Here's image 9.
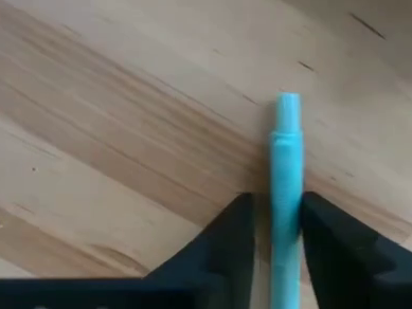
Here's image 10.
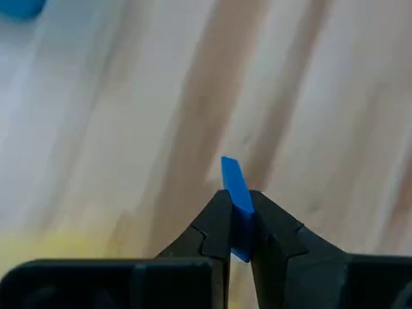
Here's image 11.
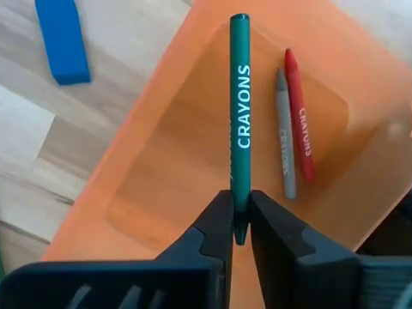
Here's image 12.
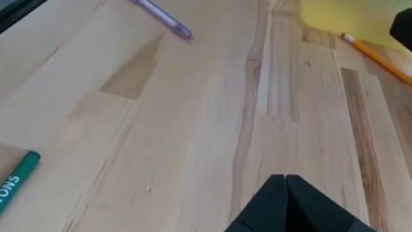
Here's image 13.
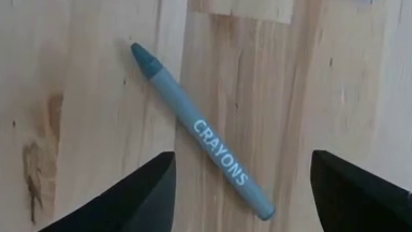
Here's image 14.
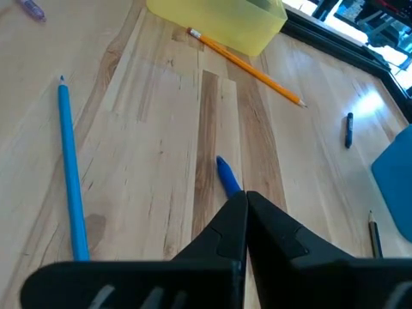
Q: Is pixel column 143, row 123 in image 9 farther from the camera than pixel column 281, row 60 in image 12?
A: No.
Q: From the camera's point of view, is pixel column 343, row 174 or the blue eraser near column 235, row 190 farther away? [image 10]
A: Pixel column 343, row 174.
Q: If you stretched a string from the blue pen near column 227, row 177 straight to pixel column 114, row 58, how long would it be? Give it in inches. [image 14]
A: 6.5 in.
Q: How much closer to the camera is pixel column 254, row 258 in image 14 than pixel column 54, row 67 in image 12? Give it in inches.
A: 8.5 in.
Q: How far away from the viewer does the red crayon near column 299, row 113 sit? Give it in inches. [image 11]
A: 6.9 in.
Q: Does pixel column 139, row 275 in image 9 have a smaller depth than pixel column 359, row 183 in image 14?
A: Yes.
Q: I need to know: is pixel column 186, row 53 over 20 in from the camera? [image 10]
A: No.
